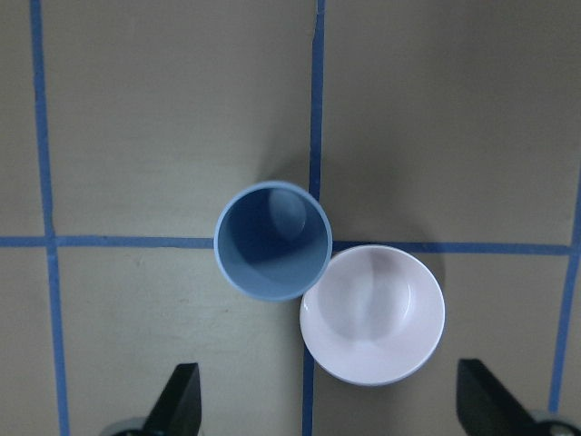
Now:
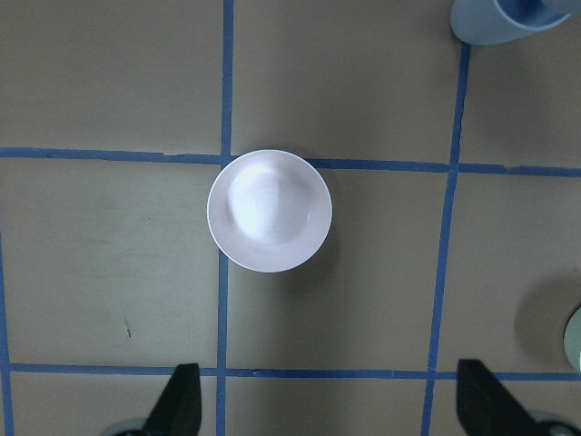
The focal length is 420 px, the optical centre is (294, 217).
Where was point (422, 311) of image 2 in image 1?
out of view
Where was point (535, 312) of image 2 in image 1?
out of view
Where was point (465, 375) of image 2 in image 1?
on the gripper
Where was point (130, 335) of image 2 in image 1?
out of view
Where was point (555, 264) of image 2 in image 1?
out of view
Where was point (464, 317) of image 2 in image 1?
out of view
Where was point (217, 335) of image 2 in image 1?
out of view
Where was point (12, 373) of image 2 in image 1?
out of view
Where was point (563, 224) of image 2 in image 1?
out of view
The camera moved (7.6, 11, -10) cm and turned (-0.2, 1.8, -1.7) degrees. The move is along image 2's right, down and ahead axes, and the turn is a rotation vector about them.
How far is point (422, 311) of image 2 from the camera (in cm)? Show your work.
Same point in image 1: out of view, so can't triangulate
Estimated depth ≈ 47.3 cm
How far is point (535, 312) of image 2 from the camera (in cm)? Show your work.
Same point in image 1: out of view, so can't triangulate
Estimated depth ≈ 47.7 cm
